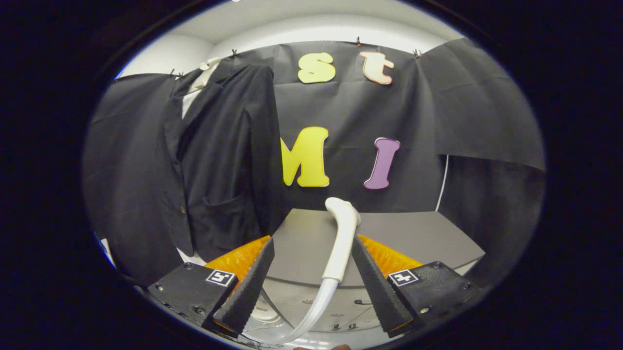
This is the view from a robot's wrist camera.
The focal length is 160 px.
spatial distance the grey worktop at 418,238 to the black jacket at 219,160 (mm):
500
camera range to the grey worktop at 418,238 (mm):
305
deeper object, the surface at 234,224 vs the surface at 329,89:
surface at 329,89
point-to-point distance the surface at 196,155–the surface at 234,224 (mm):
199
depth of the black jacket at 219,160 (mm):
288
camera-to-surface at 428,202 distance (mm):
710
